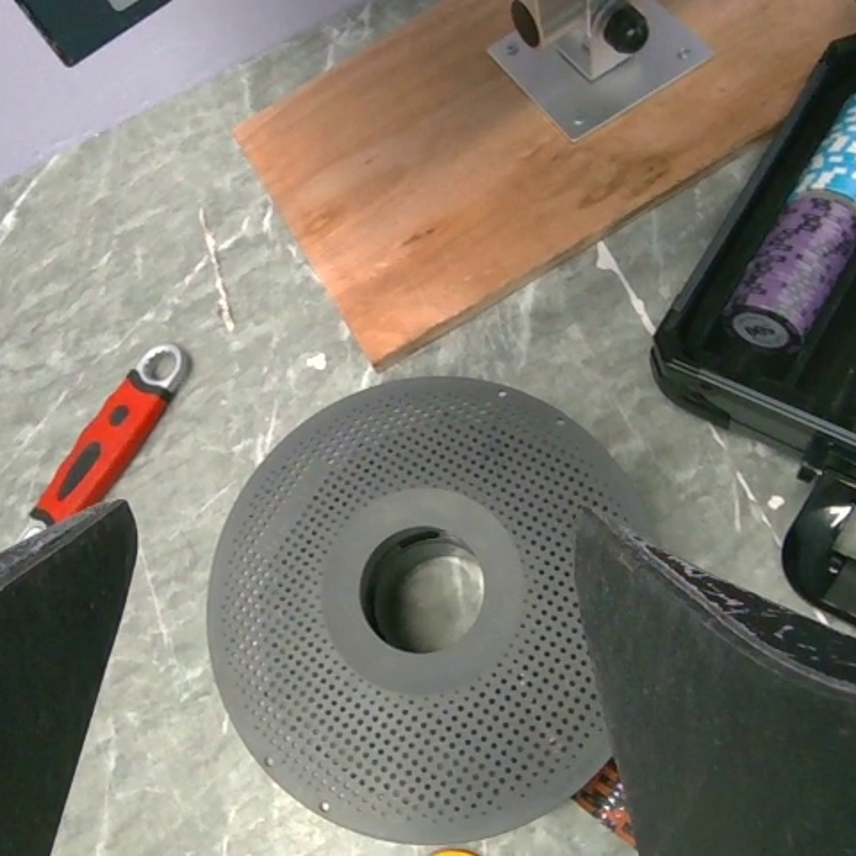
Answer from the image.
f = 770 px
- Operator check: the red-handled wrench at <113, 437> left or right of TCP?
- left
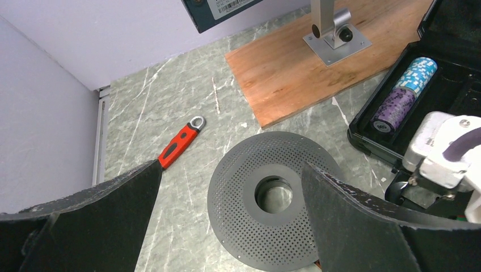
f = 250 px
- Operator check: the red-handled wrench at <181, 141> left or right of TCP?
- left
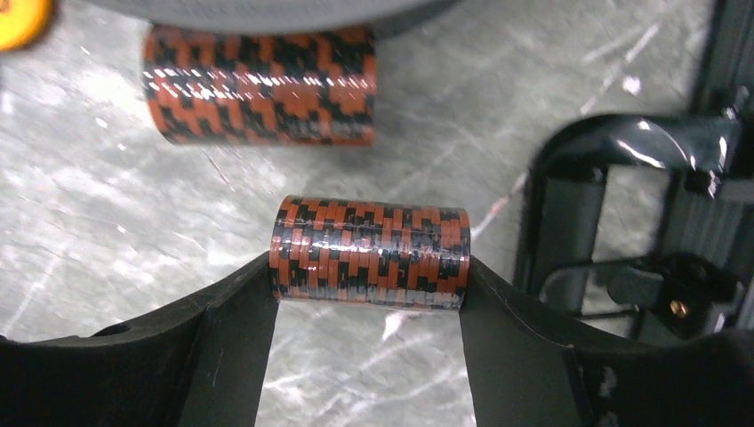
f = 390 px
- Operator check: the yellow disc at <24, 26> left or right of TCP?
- left
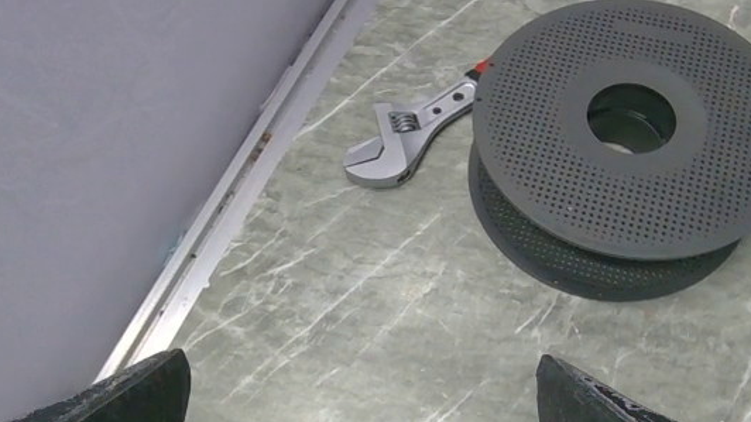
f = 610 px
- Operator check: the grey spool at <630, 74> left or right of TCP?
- right
